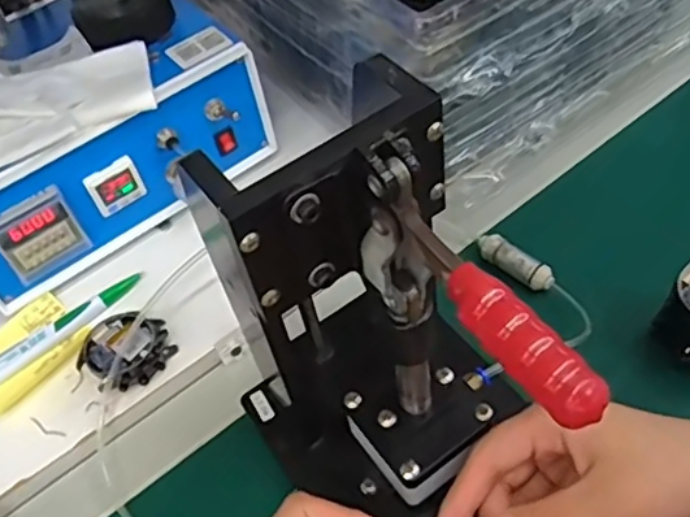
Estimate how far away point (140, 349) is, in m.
0.453
